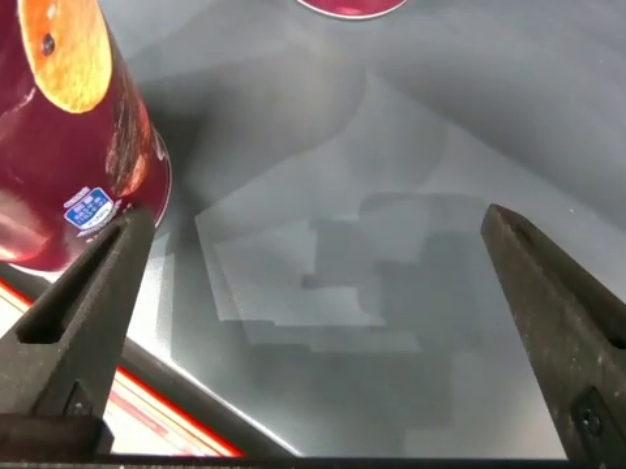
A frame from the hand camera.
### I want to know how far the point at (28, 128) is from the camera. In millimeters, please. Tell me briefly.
The depth of the point at (28, 128) is 75 mm.

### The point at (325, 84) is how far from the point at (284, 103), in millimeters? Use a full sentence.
The segment joining the point at (284, 103) and the point at (325, 84) has a length of 19 mm.

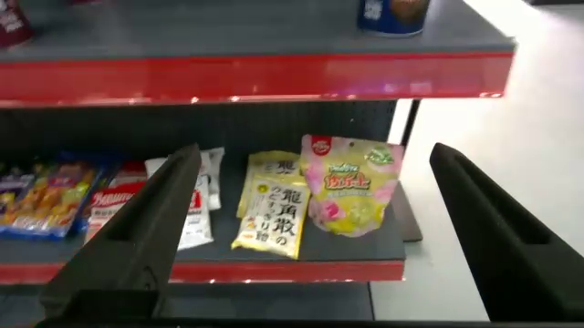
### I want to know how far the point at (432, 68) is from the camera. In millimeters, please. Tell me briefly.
The depth of the point at (432, 68) is 265 mm.

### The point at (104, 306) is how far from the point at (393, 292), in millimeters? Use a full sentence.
The segment joining the point at (393, 292) and the point at (104, 306) has a length of 1095 mm.

